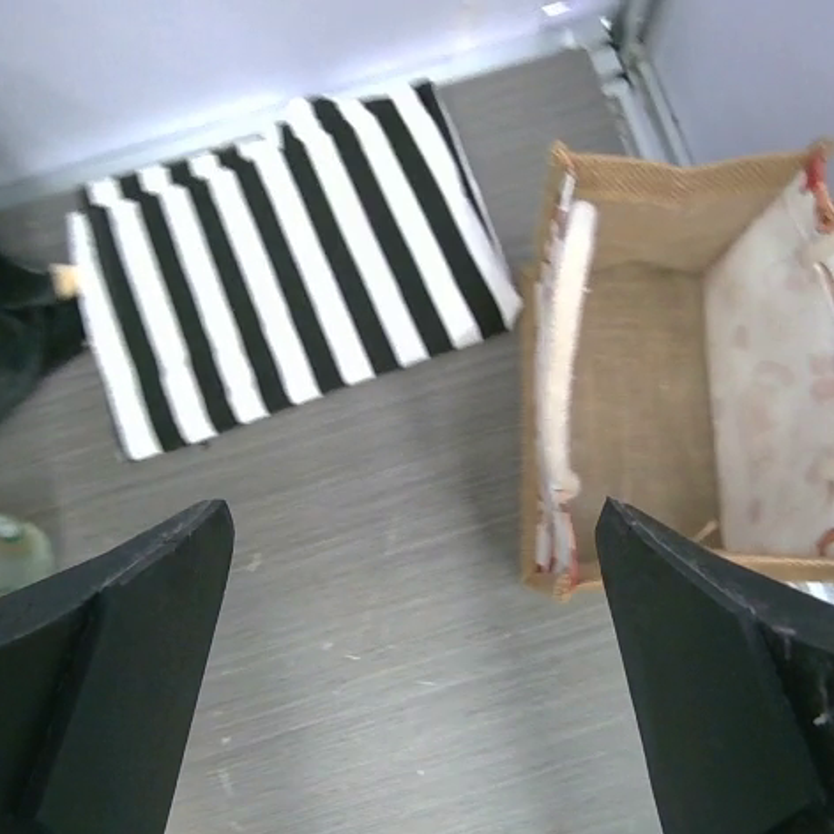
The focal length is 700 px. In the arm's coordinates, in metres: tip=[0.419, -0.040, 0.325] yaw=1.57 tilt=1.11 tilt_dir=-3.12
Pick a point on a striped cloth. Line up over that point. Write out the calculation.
Striped cloth: at (287, 265)
Spot straight below the gripper: (439, 572)
Error right in the picture ~ -0.106 m
Error up in the picture ~ 0.211 m
Picture right, in the arm's axes = (cos(yaw), sin(yaw)) = (cos(1.57), sin(1.57)) = (0.001, 1.000)
Picture up, in the arm's axes = (-sin(yaw), cos(yaw)) = (-1.000, 0.001)
Move = error right * picture right + error up * picture up = -0.106 * (0.001, 1.000) + 0.211 * (-1.000, 0.001) = (-0.211, -0.106) m
Goal = tip + move = (0.419, -0.040) + (-0.211, -0.106) = (0.208, -0.146) m
Length of the move = sqrt((-0.211)**2 + (-0.106)**2) = 0.236 m
Lined up before moving (within 0.02 m)? 0.236 >= 0.02, so no
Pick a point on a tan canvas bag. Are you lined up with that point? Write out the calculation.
Tan canvas bag: at (707, 313)
Spot straight below the gripper: (439, 572)
Error right in the picture ~ 0.183 m
Error up in the picture ~ 0.171 m
Picture right, in the arm's axes = (cos(yaw), sin(yaw)) = (cos(1.57), sin(1.57)) = (0.001, 1.000)
Picture up, in the arm's axes = (-sin(yaw), cos(yaw)) = (-1.000, 0.001)
Move = error right * picture right + error up * picture up = 0.183 * (0.001, 1.000) + 0.171 * (-1.000, 0.001) = (-0.171, 0.183) m
Goal = tip + move = (0.419, -0.040) + (-0.171, 0.183) = (0.248, 0.143) m
Length of the move = sqrt((-0.171)**2 + 0.183**2) = 0.250 m
Lined up (within 0.02 m)? 0.250 >= 0.02, so no
